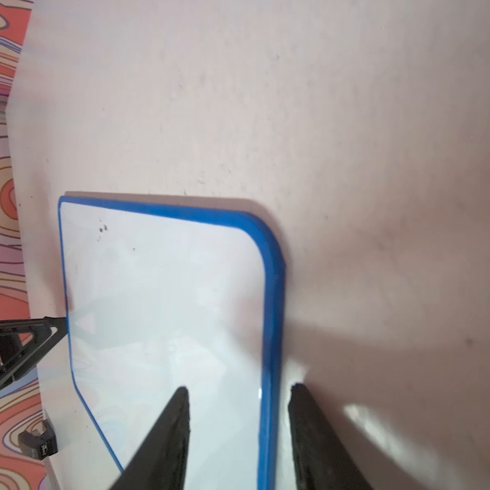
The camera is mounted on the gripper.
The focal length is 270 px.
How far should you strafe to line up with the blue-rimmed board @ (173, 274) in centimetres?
Around 4 centimetres left.

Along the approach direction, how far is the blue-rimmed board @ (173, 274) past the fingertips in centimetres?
6 centimetres.

